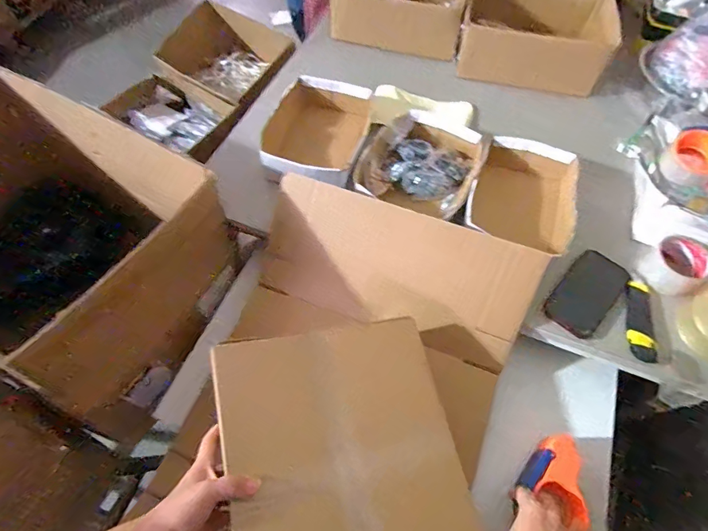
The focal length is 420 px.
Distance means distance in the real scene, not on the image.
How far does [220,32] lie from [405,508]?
1357 mm

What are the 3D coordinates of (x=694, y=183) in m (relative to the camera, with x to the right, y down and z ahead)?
(0.576, -0.139, 0.709)

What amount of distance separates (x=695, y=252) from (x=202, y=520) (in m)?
0.812

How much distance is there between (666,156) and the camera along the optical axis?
2.367 ft

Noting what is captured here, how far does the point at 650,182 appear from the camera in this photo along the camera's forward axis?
73.2 cm

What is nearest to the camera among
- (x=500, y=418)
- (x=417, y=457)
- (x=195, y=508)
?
(x=195, y=508)

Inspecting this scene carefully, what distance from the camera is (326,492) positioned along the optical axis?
1.667 feet

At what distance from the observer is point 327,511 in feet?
1.629

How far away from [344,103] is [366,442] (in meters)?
0.695

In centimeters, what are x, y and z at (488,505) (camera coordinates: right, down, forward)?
(19.4, 34.7, 60.6)

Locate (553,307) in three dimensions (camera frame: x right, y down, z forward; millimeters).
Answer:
(330, 70, 692)

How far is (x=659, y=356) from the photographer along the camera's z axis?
0.647 metres

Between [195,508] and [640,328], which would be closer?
[195,508]

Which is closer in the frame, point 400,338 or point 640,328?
point 400,338

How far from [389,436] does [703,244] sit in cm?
59.4

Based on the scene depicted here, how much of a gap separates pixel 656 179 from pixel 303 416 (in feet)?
2.345

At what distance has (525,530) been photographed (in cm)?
51.3

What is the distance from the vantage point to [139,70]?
45.39 inches

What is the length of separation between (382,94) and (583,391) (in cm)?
71.7

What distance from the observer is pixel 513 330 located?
652 mm

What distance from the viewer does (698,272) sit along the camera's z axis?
69.3cm

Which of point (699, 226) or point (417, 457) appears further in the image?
point (699, 226)

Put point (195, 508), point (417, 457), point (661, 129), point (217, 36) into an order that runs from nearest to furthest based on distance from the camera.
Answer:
point (195, 508) → point (417, 457) → point (661, 129) → point (217, 36)
